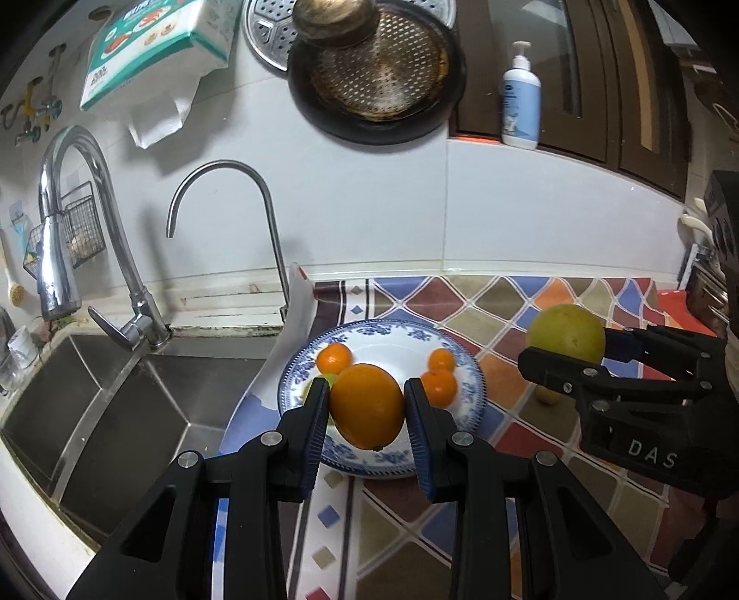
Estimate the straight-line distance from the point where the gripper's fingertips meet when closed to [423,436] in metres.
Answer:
0.054

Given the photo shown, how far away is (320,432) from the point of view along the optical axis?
90mm

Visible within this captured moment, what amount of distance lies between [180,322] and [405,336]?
392mm

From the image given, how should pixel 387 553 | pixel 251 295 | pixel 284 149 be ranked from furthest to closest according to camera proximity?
pixel 251 295 > pixel 284 149 > pixel 387 553

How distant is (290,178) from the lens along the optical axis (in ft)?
1.166

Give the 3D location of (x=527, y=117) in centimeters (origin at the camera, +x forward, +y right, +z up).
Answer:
(29.0, 23.6, 28.9)

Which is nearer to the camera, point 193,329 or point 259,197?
point 259,197

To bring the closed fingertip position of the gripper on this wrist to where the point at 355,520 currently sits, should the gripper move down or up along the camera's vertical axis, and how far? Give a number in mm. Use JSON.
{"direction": "down", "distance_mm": 126}

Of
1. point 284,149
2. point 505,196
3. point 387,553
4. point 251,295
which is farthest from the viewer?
point 251,295

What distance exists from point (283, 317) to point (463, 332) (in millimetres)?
234

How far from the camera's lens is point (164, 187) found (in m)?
0.347

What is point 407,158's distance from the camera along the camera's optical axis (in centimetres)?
33.9

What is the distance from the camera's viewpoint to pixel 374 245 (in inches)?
16.29

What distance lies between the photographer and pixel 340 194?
1.215ft

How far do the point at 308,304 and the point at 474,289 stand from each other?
25.0 cm

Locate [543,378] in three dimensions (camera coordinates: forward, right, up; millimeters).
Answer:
(121, 90, -32)

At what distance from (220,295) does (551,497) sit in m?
0.507

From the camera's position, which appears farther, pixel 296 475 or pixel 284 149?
pixel 284 149

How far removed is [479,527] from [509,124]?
465mm

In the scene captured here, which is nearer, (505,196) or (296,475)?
(296,475)

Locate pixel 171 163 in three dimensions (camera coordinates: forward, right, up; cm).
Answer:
(32.5, -31.0, 24.0)

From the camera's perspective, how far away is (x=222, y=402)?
12.22 inches

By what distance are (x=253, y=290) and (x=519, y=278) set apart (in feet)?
1.423

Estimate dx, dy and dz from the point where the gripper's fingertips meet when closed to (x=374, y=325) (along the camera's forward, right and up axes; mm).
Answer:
(243, 11, 20)

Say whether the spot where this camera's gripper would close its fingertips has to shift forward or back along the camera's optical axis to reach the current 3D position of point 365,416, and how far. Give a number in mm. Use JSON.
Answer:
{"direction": "back", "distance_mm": 27}

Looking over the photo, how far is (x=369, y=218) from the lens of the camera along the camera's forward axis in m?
0.390

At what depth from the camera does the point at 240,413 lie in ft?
0.855
